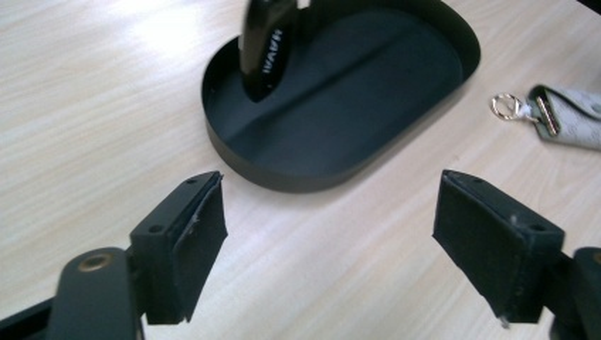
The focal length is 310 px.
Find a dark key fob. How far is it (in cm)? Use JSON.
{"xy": [265, 37], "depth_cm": 18.9}
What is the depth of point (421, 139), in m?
0.278
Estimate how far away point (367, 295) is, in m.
0.208
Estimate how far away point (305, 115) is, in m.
0.270
